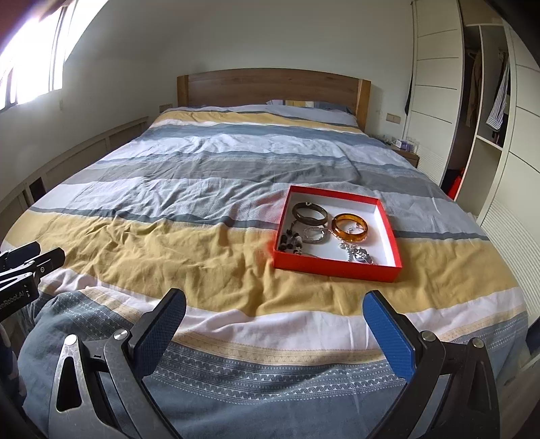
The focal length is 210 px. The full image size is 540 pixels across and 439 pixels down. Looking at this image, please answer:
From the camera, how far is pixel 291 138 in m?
0.96

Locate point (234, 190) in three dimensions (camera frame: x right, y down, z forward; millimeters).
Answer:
(-101, -97, 499)

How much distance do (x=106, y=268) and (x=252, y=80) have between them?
194.3 cm

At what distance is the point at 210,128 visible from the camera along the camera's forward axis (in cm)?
116.3

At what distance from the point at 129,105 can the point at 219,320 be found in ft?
7.49

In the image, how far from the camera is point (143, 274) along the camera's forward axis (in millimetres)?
265

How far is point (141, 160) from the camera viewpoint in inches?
27.38

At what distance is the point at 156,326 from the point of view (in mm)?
69

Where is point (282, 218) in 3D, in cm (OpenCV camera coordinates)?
(1.3, -2.0, 36.3)

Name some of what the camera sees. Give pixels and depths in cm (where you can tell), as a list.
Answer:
- amber bangle (349,227)
- wooden headboard (273,86): 158.3 cm
- dark bangle (309,213)
- open wardrobe (486,101)
- made bed (209,189): 49.6 cm
- silvery ring-shaped bracelet (315,235)

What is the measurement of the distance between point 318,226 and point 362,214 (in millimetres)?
123

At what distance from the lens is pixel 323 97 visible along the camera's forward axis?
1610mm

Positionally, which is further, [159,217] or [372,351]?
[159,217]

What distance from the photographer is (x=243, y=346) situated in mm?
205

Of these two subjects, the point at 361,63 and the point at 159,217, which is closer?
the point at 159,217

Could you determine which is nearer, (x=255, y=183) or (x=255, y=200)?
(x=255, y=200)

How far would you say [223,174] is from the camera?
1.893 ft

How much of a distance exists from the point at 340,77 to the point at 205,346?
2.12 m
